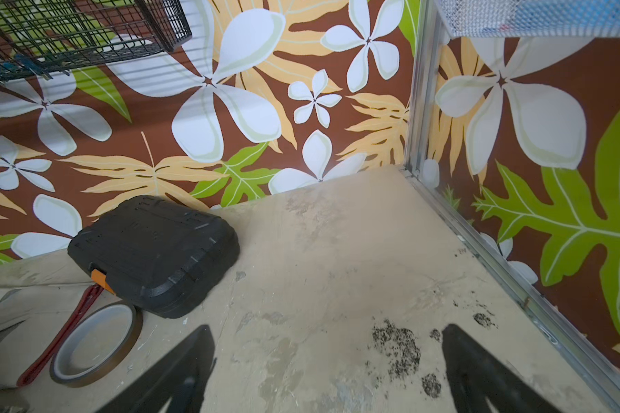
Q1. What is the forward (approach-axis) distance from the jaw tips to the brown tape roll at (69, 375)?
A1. Around 9.7 centimetres to go.

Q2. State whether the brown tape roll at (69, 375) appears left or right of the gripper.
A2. That's left.

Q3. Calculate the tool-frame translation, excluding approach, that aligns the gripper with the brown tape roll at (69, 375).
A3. It's 30.8 centimetres to the left and 20.3 centimetres down in the gripper's frame.

